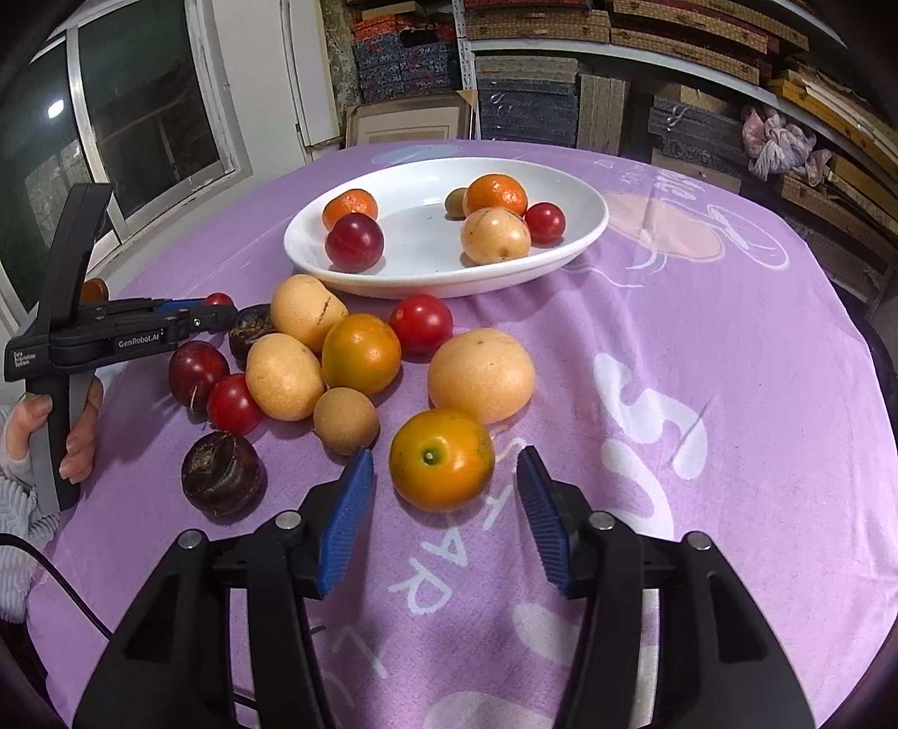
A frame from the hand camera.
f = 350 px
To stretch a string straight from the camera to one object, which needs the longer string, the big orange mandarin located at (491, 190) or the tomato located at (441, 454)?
the big orange mandarin
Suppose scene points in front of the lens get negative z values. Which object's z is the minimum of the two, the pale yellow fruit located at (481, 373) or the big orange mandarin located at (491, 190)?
the big orange mandarin
